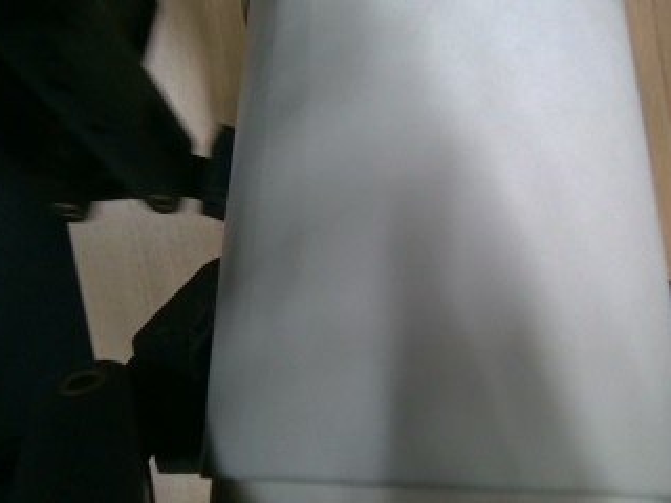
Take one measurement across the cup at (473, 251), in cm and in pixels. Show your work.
Real size ≈ 6.3 cm
Edge pixels: (225, 251), (663, 251)
Size in the image = 663 - 225 = 438 px
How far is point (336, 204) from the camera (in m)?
0.059
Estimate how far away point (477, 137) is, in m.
0.060
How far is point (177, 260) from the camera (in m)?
0.166
